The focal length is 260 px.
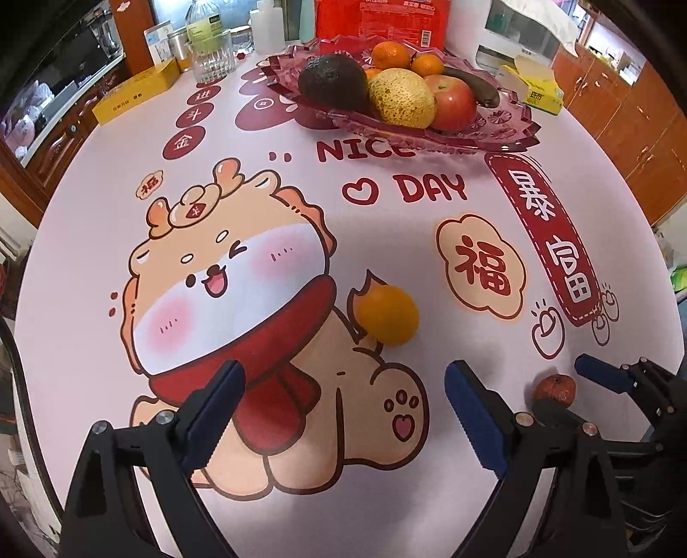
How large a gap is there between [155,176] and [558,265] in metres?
0.41

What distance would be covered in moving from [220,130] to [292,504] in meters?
0.35

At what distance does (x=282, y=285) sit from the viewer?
0.553ft

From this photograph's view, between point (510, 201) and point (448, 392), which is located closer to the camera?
point (448, 392)

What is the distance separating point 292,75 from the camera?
181 mm

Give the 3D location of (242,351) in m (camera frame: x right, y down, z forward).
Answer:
(-0.061, 0.037, 0.152)

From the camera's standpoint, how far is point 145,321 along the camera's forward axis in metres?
0.15

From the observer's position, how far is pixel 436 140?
0.13 metres

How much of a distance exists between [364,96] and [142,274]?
23.4 centimetres

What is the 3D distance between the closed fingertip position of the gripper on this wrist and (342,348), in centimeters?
2.5

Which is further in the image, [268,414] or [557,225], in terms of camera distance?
[557,225]

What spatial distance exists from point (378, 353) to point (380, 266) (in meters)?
0.06

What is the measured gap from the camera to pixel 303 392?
0.14m

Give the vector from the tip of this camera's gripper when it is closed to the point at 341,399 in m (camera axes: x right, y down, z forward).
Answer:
(0.000, 0.028, 0.014)

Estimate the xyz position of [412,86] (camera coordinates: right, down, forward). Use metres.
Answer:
(0.060, -0.175, 0.169)

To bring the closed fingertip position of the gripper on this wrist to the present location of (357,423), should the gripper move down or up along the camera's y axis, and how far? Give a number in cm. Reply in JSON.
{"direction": "down", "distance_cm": 4.2}

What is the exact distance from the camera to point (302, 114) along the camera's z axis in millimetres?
243

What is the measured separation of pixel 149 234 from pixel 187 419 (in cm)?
18.6

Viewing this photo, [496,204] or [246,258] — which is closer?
[246,258]

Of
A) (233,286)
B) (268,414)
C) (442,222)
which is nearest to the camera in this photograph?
(268,414)

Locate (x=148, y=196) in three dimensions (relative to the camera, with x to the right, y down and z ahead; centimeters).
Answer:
(-19.1, -9.4, 19.7)

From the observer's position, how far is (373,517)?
11.7 centimetres

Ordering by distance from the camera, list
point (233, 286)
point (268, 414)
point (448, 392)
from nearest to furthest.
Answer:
point (448, 392) < point (268, 414) < point (233, 286)

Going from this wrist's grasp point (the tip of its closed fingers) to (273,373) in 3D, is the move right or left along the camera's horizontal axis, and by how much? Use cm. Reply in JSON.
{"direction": "left", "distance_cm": 4.0}

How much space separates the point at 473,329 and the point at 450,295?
2.8cm

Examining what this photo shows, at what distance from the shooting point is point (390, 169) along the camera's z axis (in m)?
0.21

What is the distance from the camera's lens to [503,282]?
0.582ft
